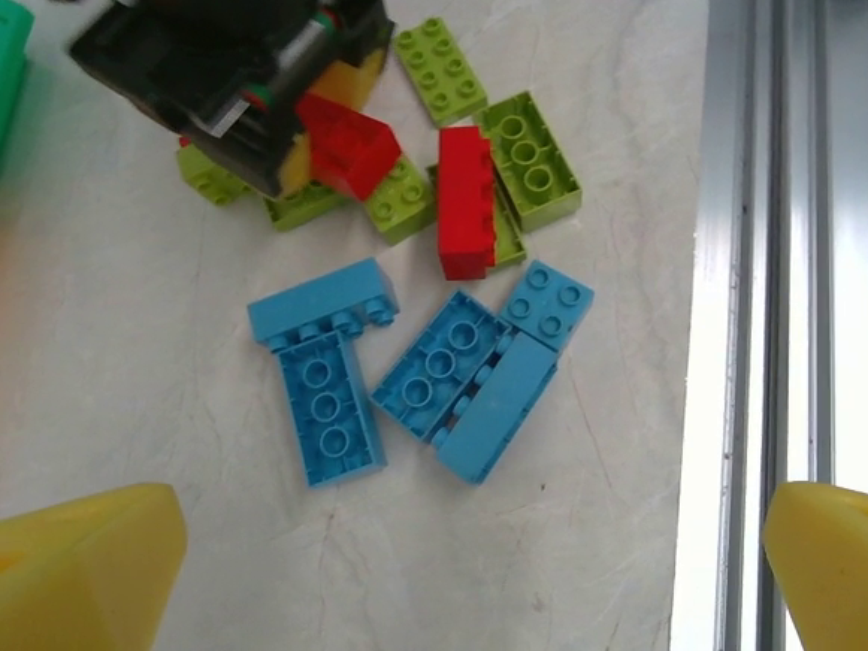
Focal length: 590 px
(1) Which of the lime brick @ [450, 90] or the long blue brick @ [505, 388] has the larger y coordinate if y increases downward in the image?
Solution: the long blue brick
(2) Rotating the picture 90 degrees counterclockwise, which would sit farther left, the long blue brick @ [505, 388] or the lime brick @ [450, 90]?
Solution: the lime brick
